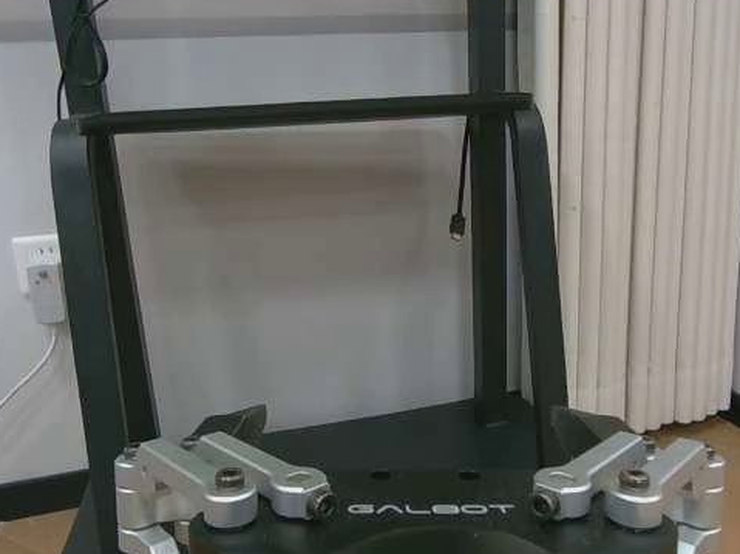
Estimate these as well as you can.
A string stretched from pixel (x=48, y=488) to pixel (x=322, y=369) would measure 46.4 cm.
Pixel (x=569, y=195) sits 90.0 cm from the camera.
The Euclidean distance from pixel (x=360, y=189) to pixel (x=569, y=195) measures 32.1 cm.
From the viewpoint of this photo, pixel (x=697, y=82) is 90.6 cm away.
